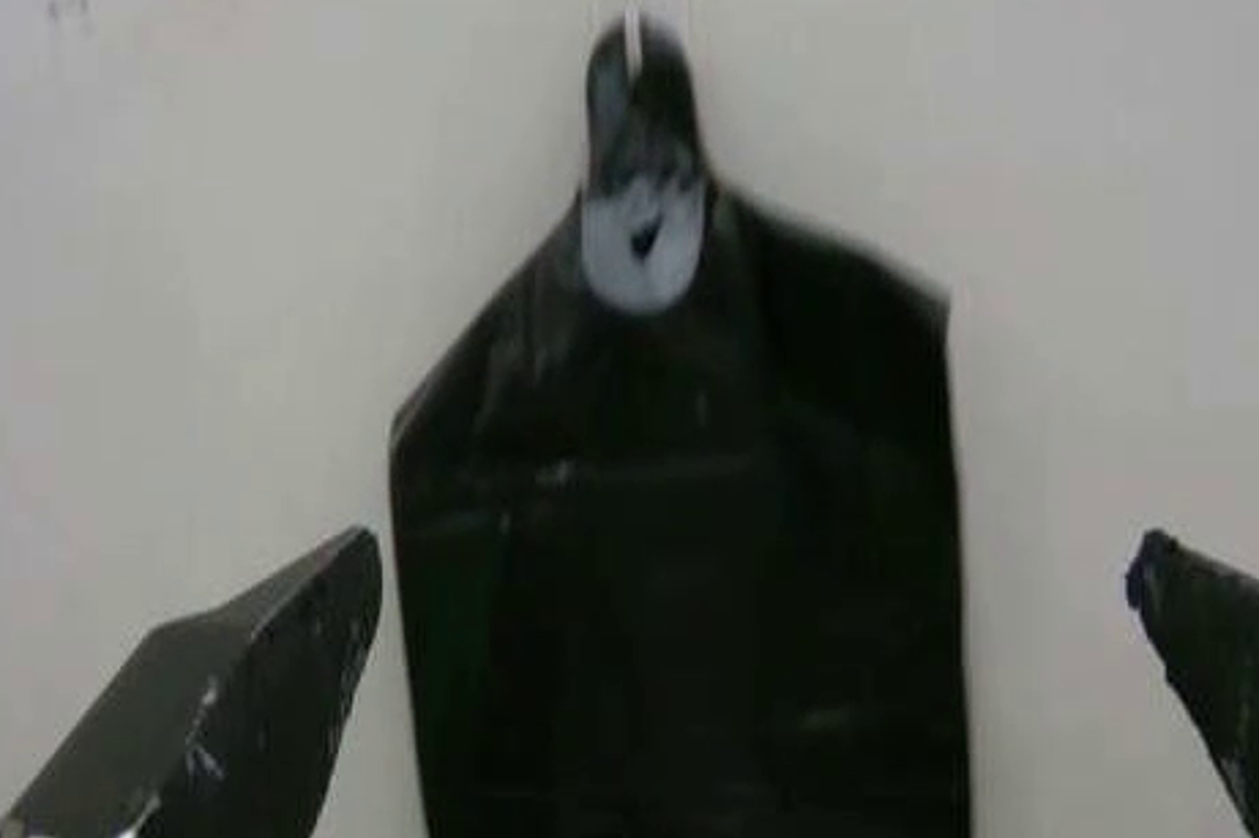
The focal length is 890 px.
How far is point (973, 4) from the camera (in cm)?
45.4
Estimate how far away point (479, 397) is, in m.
0.48
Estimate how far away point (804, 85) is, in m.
0.47
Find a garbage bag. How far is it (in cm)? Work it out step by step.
Pixel: (675, 473)
Endpoints: (394, 532), (958, 495)
Apparent size = √((958 - 394)² + (532 - 495)²) = 565 px
Physical size ≈ 30.4 cm
Distance = focal length · physical size / apparent size = 890 · 30.4 / 565 = 47.9 cm
